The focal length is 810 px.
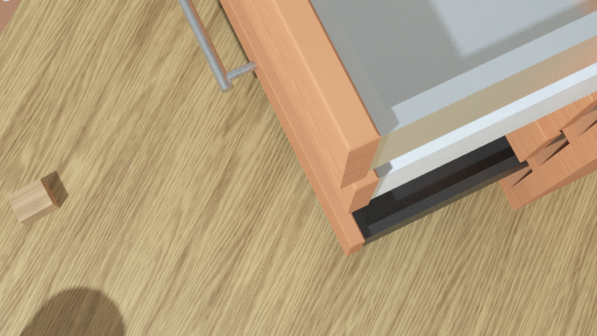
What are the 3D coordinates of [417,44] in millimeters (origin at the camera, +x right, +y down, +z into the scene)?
(50, -52, 343)

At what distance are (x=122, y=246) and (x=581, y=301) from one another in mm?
392

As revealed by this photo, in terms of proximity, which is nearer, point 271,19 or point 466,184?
point 271,19

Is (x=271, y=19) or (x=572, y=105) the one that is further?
(x=572, y=105)

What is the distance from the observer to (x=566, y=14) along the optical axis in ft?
1.134

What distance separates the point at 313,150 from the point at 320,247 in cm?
10.8

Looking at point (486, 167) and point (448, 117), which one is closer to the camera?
point (448, 117)

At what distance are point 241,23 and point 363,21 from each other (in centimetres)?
31.7

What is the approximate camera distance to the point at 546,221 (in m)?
0.700

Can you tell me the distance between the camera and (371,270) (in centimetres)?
69.2

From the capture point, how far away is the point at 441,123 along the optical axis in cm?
30.8

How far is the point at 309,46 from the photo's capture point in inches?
10.79

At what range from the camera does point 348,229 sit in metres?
0.614

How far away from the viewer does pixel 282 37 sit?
0.962 feet

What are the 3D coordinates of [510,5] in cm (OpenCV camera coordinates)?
(9.0, -6.9, 34.7)

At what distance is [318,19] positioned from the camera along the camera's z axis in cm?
27.6

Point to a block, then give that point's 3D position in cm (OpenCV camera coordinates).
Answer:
(32,202), at (-22.4, 2.9, 68.5)

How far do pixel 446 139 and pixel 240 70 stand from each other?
33.0cm
